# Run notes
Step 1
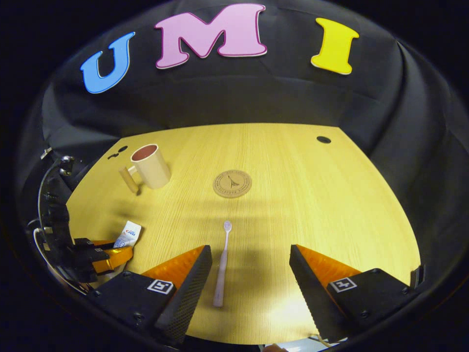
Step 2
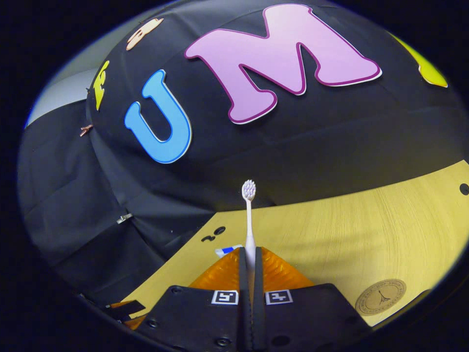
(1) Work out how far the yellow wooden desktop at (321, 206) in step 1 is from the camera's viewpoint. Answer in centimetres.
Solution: about 29.3 centimetres
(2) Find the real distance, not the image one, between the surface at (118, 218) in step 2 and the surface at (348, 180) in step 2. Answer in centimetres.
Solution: about 107.5 centimetres
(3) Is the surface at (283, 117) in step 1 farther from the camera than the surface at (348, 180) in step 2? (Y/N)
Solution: Y
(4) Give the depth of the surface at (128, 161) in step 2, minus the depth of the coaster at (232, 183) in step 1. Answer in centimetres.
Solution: 21.7 centimetres
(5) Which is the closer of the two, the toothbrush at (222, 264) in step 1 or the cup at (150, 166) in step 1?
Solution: the toothbrush
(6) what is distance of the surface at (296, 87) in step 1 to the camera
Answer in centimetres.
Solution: about 44.9 centimetres
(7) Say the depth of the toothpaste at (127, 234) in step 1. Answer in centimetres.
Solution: about 25.3 centimetres
